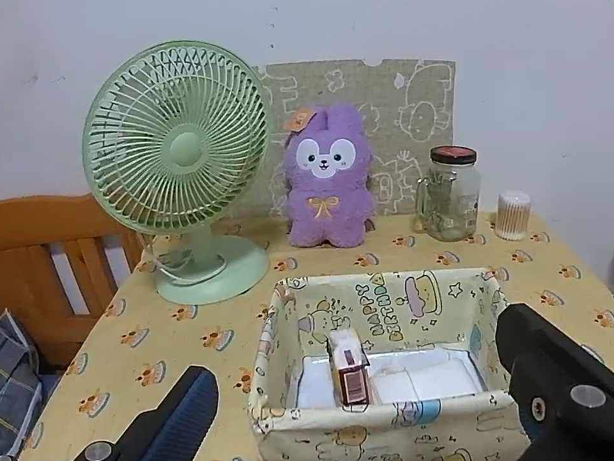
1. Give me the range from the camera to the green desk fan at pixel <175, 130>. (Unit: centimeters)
34.4 centimeters
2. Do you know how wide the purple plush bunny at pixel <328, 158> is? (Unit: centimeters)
12.2 centimeters
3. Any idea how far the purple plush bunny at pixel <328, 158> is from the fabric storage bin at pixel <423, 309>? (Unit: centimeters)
31.3 centimeters
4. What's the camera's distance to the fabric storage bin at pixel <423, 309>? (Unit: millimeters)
362 millimeters
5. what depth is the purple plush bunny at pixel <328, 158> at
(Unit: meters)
0.578 meters
